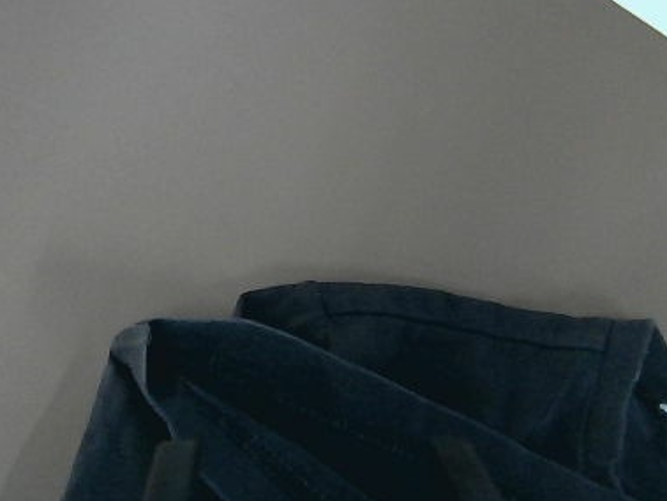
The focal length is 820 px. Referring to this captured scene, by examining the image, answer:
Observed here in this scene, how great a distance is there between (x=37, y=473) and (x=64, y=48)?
0.470 feet

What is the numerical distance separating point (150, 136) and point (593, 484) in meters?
0.204

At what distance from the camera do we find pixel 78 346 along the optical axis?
0.858 ft

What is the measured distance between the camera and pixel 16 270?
25.9 cm

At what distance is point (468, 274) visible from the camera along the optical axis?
33.4cm

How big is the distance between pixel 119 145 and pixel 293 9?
9.3cm

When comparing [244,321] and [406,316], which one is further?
[406,316]

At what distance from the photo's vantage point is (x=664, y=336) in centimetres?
36.8

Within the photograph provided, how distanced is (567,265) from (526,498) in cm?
10.0

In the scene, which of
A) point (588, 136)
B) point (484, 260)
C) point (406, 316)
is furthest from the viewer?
point (588, 136)

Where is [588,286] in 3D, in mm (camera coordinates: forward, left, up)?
(358, -106, -15)

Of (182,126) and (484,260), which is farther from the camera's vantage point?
(484,260)

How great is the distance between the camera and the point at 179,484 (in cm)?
13.3

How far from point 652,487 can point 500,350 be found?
0.286 feet

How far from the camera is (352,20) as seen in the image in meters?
0.332

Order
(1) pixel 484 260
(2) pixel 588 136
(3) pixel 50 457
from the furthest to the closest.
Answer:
(2) pixel 588 136 > (1) pixel 484 260 > (3) pixel 50 457

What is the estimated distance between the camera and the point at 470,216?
0.340 m

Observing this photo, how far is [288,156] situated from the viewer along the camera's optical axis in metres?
0.310

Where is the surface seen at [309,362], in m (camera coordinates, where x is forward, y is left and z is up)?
(0.271, 0.008, -0.036)

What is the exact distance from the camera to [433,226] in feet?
1.087

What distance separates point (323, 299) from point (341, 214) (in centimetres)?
3.7

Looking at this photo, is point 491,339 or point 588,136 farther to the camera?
point 588,136

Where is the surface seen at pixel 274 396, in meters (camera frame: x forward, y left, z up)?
(0.270, 0.019, -0.047)
